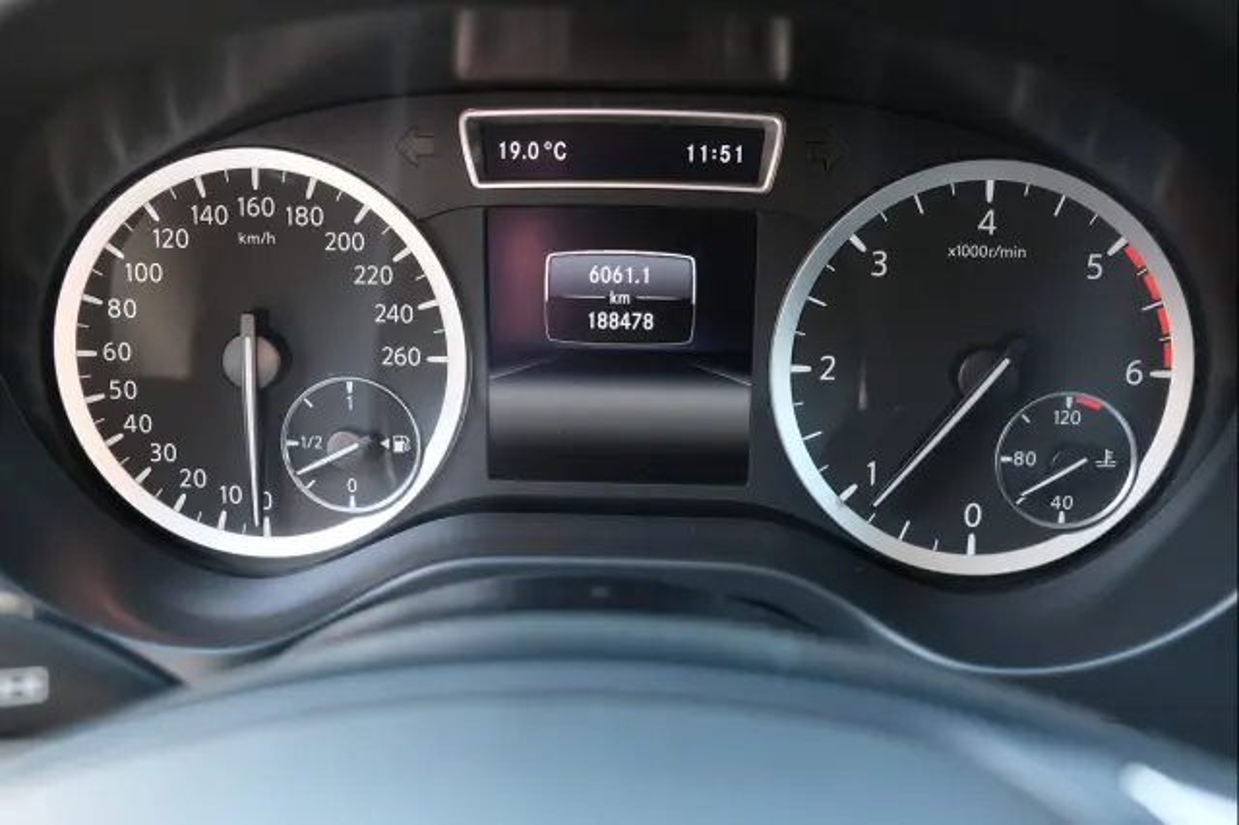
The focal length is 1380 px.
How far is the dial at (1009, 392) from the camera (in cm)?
38.1
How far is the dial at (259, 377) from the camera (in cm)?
38.5
